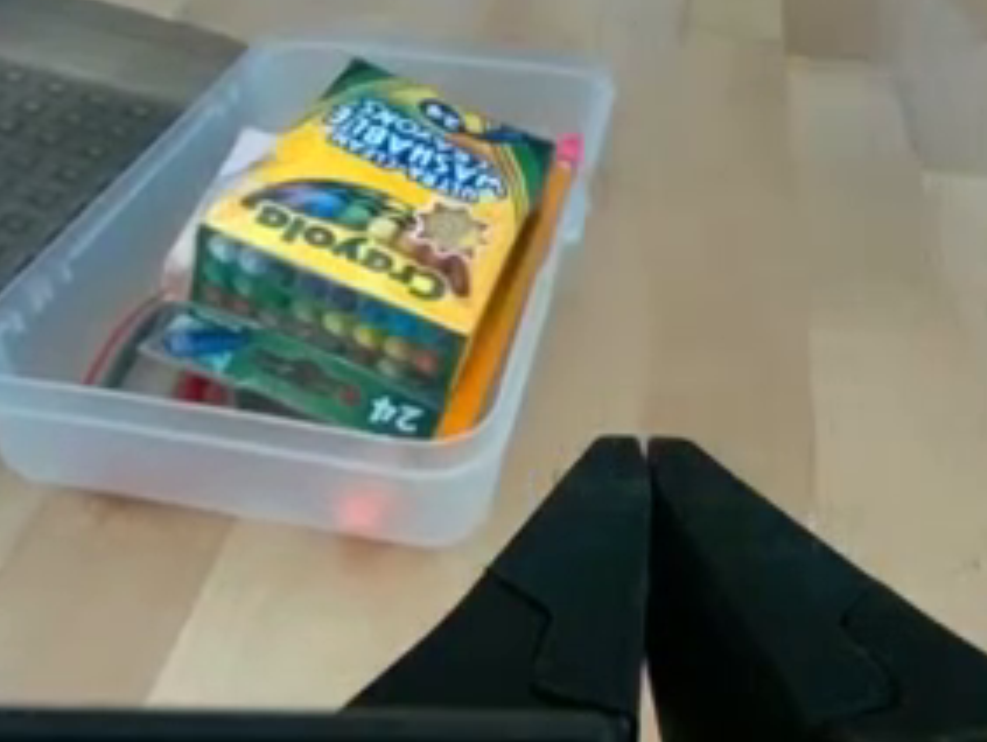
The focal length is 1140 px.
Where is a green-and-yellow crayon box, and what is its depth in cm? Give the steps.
Location: (362, 232)
Edges: (229, 186), (486, 305)
Size in pixels = sqrt((486 - 229)**2 + (305 - 186)**2) = 283 px
True size ~ 7.3 cm
Depth = focal length * true size / size in pixels = 1140 * 7.3 / 283 = 29.4 cm
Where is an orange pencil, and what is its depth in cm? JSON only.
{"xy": [484, 362], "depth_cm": 29.4}
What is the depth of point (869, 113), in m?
0.47
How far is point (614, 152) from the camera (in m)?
0.43
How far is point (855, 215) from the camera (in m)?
0.40
